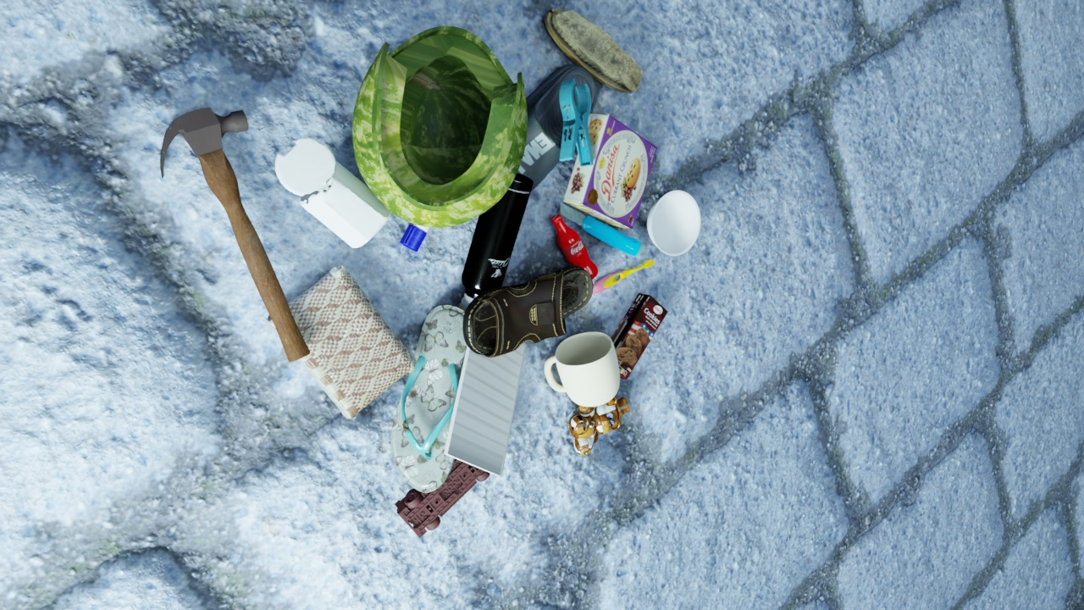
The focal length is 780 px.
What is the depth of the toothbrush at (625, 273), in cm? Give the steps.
Edges: (592, 290), (653, 259)
Actual span across the view ≈ 11.5 cm
Span in the image = √((653 − 592)² + (290 − 259)²) = 68 px
Distance = focal length × actual span ÷ span in the image = 780 × 11.5 ÷ 68 = 131.9 cm
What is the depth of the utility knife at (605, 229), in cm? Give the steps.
Edges: (560, 210), (639, 250)
Actual span across the view ≈ 14.5 cm
Span in the image = √((639 − 560)² + (250 − 210)²) = 89 px
Distance = focal length × actual span ÷ span in the image = 780 × 14.5 ÷ 89 = 127.1 cm
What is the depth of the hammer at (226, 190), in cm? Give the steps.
Edges: (224, 115), (290, 361)
Actual span across the view ≈ 31.3 cm
Span in the image = √((290 − 224)² + (361 − 115)²) = 255 px
Distance = focal length × actual span ÷ span in the image = 780 × 31.3 ÷ 255 = 95.7 cm
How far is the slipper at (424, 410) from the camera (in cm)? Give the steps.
Edges: (439, 305), (417, 490)
Actual span across the view ≈ 26.6 cm
Span in the image = √((439 − 417)² + (490 − 305)²) = 186 px
Distance = focal length × actual span ÷ span in the image = 780 × 26.6 ÷ 186 = 111.5 cm
